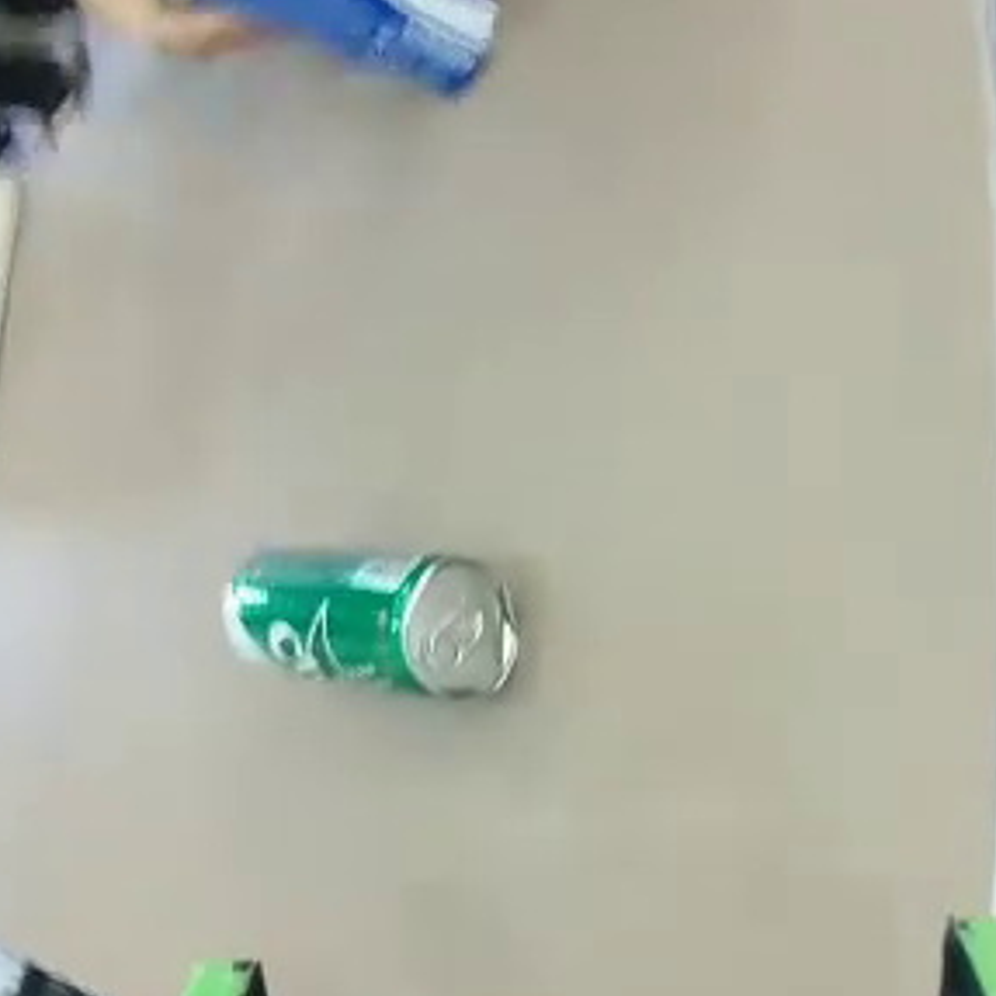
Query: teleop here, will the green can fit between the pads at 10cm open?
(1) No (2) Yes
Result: 2
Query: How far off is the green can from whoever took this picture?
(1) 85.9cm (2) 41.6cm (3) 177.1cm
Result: 2
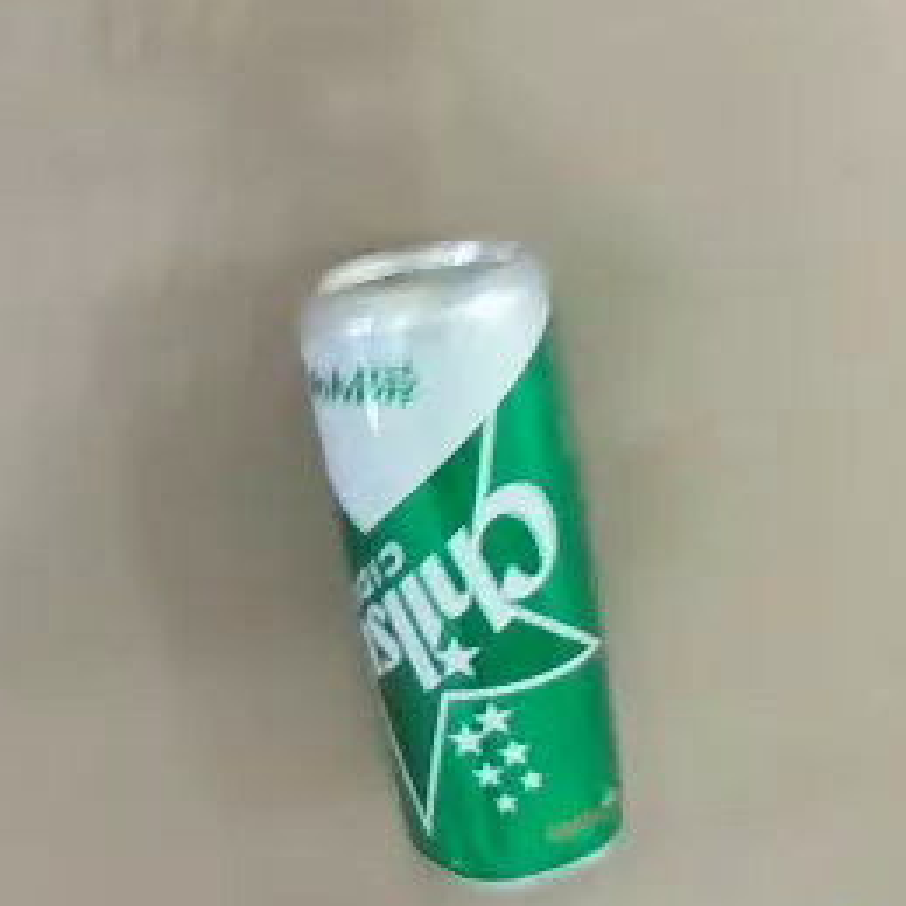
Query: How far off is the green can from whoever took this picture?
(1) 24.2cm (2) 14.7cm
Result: 1
